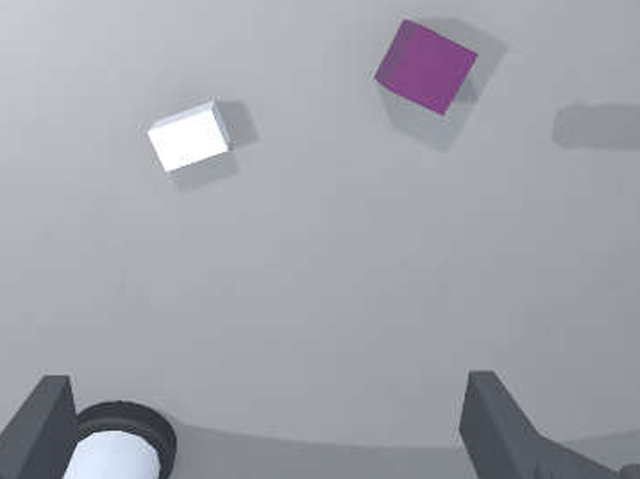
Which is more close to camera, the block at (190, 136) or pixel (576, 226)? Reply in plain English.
For the block at (190, 136) versus pixel (576, 226), closer to the camera is the block at (190, 136).
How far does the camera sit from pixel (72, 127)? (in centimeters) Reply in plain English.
Pixel (72, 127) has a depth from the camera of 31.7 cm.
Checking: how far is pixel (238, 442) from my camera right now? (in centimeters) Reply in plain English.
In this image, the depth of pixel (238, 442) is roughly 45.3 cm.
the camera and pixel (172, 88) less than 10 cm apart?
No
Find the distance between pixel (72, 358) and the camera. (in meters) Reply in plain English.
From the viewpoint of this photo, pixel (72, 358) is 0.398 m away.
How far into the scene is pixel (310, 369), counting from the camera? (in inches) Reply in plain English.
The range from the camera to pixel (310, 369) is 16.7 in.
